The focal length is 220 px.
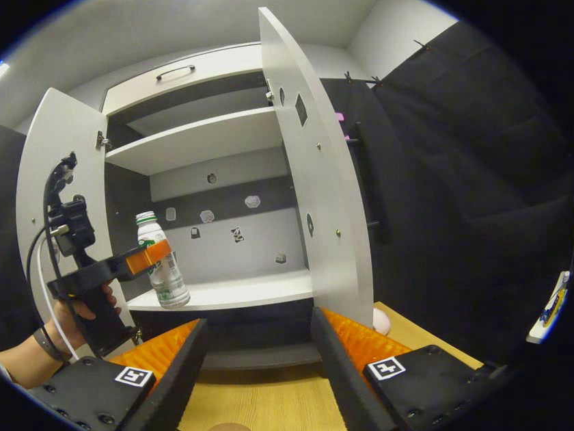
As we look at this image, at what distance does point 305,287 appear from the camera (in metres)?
0.47

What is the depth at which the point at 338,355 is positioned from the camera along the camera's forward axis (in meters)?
0.09

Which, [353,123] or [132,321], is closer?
[132,321]

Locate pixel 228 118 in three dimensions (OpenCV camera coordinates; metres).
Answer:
(-0.122, -0.247, 0.431)

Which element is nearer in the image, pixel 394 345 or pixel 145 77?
pixel 394 345

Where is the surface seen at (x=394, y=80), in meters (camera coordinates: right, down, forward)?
(0.629, -0.830, 0.871)

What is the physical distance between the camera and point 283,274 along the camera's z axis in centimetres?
62.4

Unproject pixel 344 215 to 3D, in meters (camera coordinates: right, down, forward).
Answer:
(0.050, -0.001, 0.182)

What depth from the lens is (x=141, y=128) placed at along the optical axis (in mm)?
568

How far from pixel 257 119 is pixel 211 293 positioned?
50.4 cm

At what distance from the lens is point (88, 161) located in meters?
0.34

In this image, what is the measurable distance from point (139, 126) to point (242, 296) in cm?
68.2

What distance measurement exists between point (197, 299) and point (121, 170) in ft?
1.59

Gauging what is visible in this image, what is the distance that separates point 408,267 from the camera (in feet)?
3.12

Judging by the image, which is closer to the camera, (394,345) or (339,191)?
(394,345)

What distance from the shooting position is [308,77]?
0.19 meters

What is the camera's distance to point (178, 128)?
42.3 centimetres

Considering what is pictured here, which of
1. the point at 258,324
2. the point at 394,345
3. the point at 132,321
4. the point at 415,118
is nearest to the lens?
the point at 394,345

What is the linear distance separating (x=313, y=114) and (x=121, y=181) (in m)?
0.59

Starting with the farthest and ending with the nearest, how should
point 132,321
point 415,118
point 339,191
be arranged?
point 415,118
point 132,321
point 339,191

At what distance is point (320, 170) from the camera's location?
227 millimetres

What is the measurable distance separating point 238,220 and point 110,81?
225.7 centimetres

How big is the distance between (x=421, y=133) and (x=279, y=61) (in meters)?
0.92
